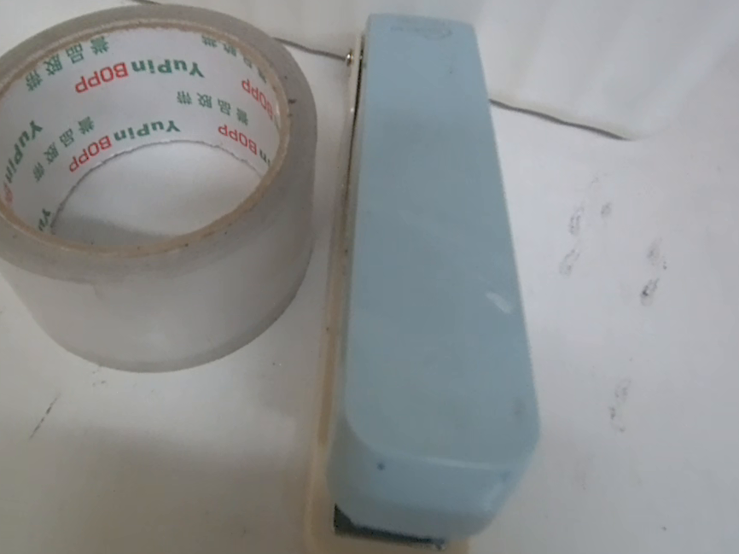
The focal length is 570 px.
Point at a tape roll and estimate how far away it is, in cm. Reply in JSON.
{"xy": [133, 78], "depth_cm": 18.1}
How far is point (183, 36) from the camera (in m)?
0.173
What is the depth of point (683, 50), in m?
0.170
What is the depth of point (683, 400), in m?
0.160
